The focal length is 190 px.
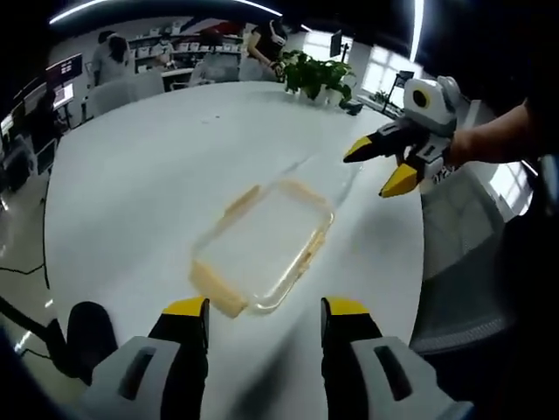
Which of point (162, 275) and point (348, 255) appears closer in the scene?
point (162, 275)

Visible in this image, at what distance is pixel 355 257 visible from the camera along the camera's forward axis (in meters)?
0.21

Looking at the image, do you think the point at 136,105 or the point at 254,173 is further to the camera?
the point at 136,105

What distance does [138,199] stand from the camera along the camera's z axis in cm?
21.6

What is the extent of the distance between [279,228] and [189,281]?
119mm

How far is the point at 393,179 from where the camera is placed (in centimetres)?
16.5

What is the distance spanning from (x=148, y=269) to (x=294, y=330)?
0.16 m

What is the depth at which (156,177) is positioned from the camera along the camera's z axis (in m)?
0.25

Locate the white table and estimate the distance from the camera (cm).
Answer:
[157,175], 25.6 cm

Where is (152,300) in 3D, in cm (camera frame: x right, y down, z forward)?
(-11.9, 8.6, 13.6)

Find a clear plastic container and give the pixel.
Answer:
(262, 245)

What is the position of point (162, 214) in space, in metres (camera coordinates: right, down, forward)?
(-0.143, 0.003, 0.207)

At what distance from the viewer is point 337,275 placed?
0.19 metres

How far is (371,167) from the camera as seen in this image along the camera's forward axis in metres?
0.38

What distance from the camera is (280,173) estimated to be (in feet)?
0.98

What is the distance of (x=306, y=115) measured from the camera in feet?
1.87

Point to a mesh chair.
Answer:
(463, 262)

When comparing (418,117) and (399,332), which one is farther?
(418,117)

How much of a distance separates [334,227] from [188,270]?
0.607 feet

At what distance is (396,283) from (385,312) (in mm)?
47
